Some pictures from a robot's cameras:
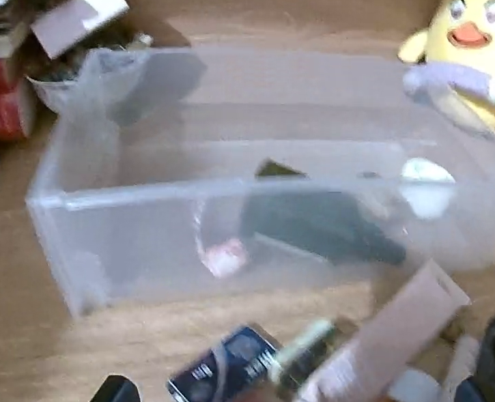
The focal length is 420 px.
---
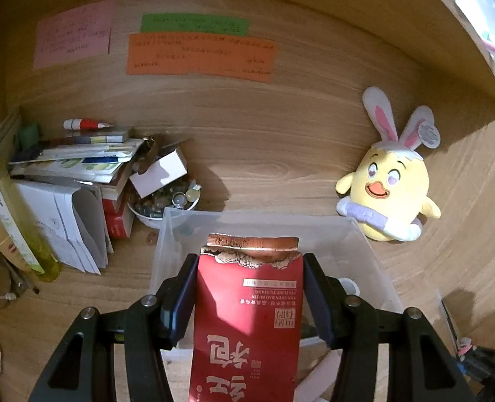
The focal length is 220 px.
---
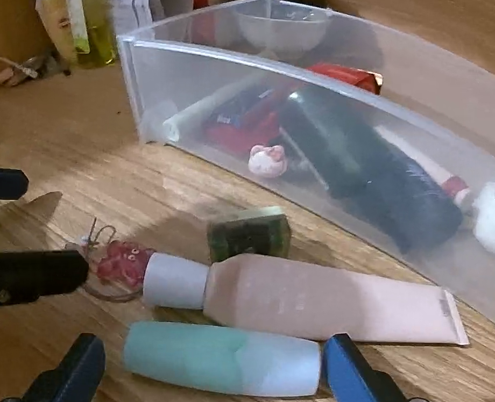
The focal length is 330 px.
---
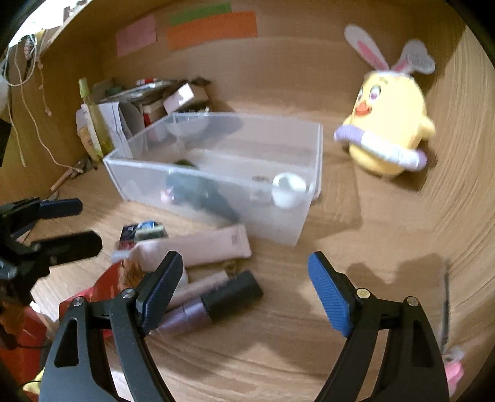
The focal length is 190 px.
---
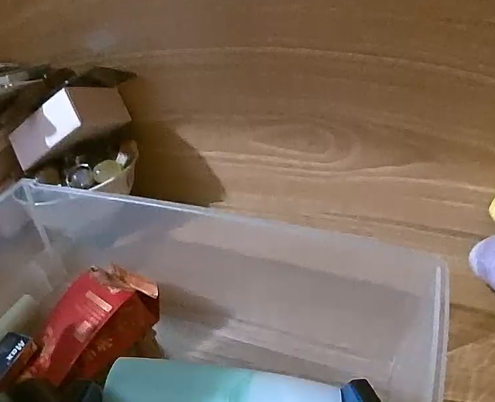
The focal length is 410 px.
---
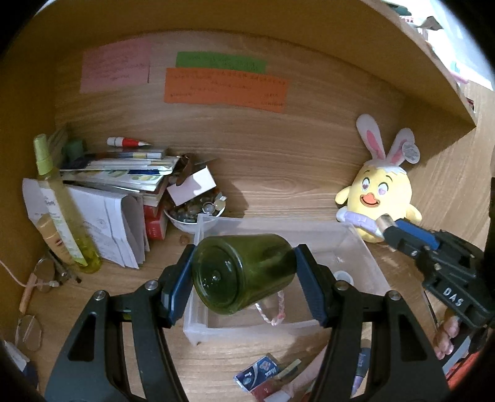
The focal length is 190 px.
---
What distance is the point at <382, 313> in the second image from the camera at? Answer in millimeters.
67
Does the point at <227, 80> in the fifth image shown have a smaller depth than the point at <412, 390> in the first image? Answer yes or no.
No
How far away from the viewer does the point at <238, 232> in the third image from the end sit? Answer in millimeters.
177
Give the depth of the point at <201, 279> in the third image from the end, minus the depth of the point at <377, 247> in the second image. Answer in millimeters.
-203
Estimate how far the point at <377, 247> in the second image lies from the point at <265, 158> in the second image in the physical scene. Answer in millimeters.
271
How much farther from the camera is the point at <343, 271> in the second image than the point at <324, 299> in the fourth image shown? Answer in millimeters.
215
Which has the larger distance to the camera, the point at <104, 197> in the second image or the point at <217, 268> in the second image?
point at <104, 197> in the second image
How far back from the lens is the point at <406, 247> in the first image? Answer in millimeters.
214
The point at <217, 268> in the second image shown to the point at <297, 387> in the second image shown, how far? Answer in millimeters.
188
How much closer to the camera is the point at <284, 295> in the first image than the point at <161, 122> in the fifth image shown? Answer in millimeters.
115
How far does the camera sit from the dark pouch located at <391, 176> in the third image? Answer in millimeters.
130
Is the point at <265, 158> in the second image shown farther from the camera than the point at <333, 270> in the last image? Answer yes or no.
Yes
